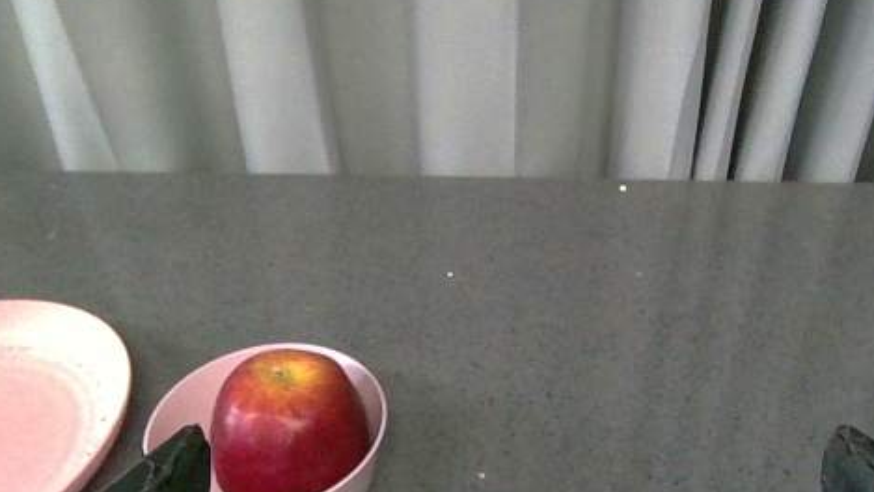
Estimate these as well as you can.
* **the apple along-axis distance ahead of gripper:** 19.3 cm
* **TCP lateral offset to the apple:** 8.5 cm left
